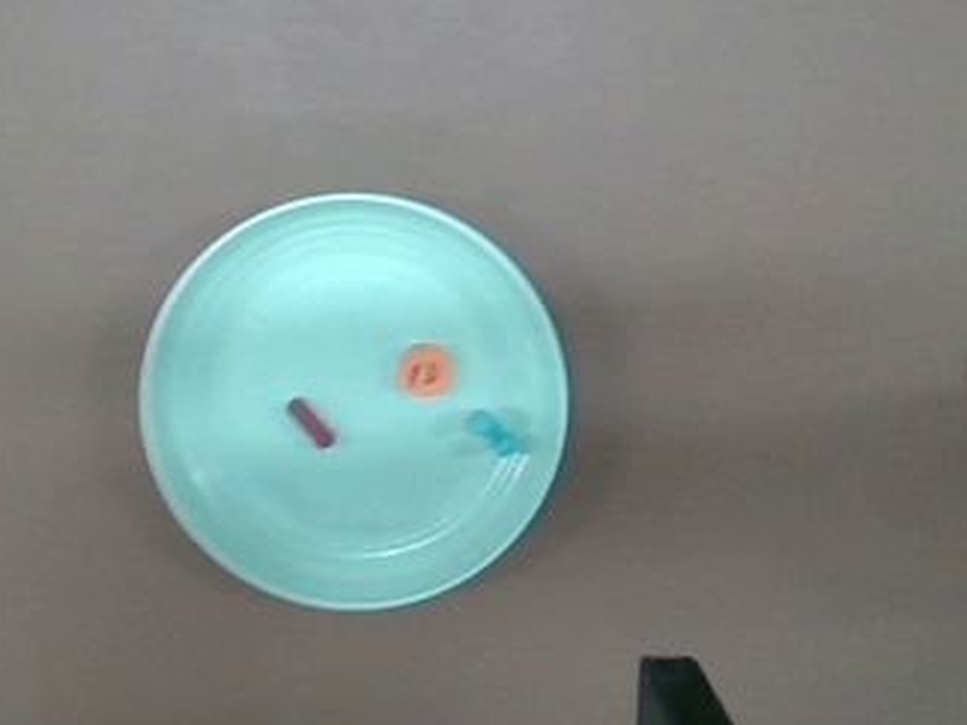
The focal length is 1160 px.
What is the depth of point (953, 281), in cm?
55.1
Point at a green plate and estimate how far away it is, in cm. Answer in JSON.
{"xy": [299, 308], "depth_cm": 55.1}
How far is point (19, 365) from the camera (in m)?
0.562
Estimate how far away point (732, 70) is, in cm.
54.3
